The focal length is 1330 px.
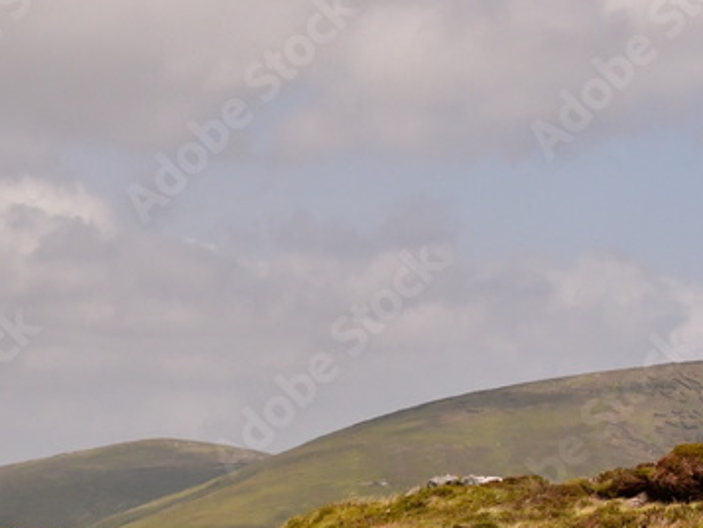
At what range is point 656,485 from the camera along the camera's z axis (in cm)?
2385

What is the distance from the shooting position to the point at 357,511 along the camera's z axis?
3225 centimetres

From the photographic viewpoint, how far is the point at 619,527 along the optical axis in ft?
67.5

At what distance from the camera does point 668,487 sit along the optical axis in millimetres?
23552
